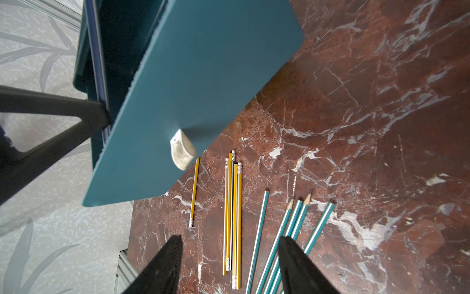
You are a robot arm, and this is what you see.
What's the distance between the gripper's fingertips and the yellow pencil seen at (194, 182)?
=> around 11.2 in
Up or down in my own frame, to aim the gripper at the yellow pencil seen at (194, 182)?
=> down
